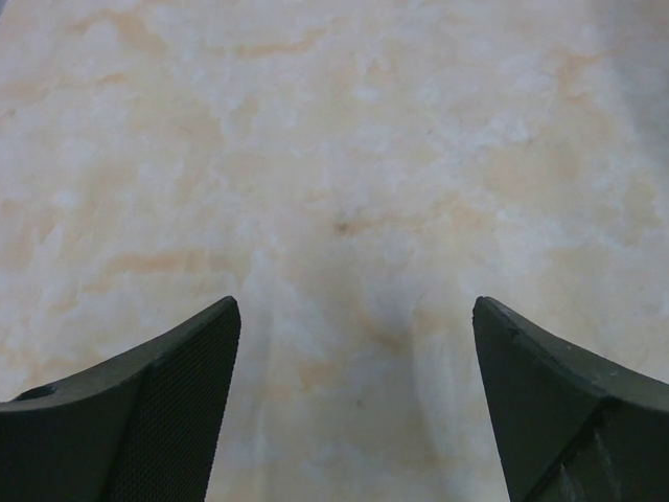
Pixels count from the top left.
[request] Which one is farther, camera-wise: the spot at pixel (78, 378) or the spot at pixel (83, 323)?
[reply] It would be the spot at pixel (83, 323).
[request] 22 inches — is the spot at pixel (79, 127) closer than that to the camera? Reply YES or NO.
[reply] YES.
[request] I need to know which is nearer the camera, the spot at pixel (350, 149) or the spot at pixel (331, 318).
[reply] The spot at pixel (331, 318) is nearer.
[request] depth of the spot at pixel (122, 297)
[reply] Roughly 8.7 inches from the viewpoint.
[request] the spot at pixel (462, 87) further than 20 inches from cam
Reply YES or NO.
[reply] NO.
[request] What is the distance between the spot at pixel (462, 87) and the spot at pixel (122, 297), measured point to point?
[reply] Straight line: 8.2 inches.
